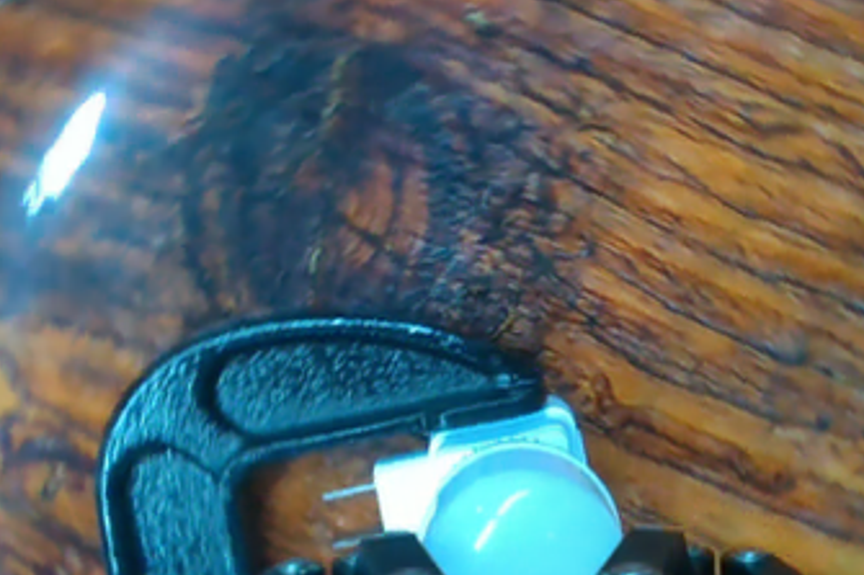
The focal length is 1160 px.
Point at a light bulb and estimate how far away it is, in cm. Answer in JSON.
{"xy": [519, 511], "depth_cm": 27.2}
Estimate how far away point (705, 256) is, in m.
0.37
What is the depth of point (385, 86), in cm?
36.6
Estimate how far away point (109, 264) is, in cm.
36.3
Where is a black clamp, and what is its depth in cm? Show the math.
Location: (205, 467)
Endpoints: (104, 541), (434, 330)
Size in the image = sqrt((434 - 104)^2 + (541 - 330)^2) = 392 px
True size ≈ 11.8 cm
Distance = focal length * true size / size in the image = 1160 * 11.8 / 392 = 34.9 cm
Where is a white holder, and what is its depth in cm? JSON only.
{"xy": [483, 455], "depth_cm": 28.7}
